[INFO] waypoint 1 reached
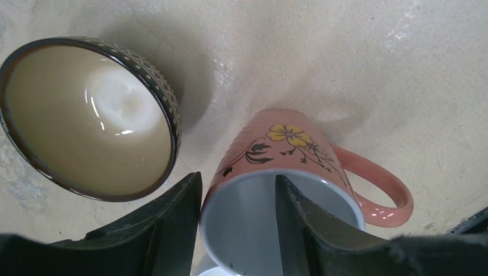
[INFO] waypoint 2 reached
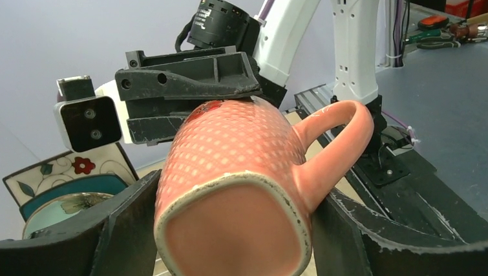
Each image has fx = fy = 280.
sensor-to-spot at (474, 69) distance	26.7 in
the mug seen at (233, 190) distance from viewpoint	3.6 in
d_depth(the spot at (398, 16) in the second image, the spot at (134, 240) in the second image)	23.4 in
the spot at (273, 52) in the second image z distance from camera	12.9 in
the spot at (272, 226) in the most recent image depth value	3.8 in
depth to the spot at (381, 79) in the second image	29.9 in
